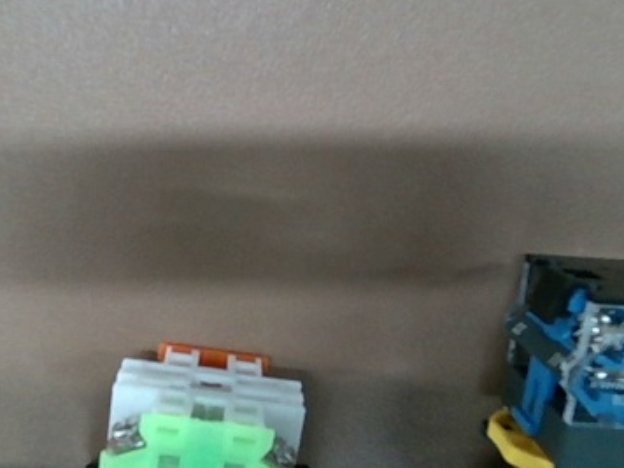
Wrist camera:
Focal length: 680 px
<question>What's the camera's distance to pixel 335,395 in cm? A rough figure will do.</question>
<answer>15 cm</answer>
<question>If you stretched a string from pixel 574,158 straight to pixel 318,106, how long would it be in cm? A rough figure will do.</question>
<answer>5 cm</answer>
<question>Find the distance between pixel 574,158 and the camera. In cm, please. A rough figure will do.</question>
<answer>14 cm</answer>
